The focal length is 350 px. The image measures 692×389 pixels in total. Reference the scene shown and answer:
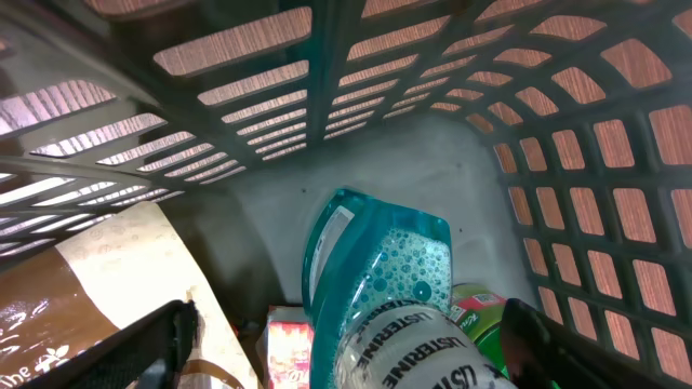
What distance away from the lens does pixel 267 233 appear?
22.2 centimetres

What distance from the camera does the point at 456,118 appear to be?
0.221 metres

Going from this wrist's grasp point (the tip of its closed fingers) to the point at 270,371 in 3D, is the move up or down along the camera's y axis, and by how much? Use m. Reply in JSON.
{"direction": "down", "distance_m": 0.065}

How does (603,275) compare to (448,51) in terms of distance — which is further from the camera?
(603,275)

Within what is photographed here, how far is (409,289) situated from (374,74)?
6.5 centimetres

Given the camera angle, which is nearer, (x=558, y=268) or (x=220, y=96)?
(x=220, y=96)

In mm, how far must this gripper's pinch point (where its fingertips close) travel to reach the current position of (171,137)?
70

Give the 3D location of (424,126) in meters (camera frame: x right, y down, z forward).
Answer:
(0.051, -0.045, 0.229)

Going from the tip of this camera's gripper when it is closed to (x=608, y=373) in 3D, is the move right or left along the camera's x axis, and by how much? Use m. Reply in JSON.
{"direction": "right", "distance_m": 0.045}

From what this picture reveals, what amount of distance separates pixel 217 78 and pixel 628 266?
0.628ft

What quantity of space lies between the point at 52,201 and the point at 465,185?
0.218 meters

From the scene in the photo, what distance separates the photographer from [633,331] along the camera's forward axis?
173 mm

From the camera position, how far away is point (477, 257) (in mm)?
243

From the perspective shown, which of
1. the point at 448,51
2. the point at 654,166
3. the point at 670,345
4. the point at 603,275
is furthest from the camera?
the point at 603,275

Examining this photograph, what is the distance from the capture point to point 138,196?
0.159 meters

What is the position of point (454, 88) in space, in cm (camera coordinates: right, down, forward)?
(5.3, -5.3, 17.3)

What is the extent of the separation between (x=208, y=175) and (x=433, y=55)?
11.9 centimetres

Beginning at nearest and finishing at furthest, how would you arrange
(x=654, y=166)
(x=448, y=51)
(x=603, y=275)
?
1. (x=448, y=51)
2. (x=654, y=166)
3. (x=603, y=275)

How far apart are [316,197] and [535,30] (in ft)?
0.484

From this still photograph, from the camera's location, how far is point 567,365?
6.6 centimetres

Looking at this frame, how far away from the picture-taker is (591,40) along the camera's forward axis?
0.119 meters

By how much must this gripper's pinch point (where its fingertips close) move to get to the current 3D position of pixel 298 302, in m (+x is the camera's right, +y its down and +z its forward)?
(-0.030, 0.035, 0.132)

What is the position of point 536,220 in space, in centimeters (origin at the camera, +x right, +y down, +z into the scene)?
(11.5, 1.5, 21.1)

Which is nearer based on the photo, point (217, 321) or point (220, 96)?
point (220, 96)

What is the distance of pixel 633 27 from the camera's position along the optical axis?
0.109 meters

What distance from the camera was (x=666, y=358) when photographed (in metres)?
0.162

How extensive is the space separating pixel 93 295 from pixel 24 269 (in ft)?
0.098
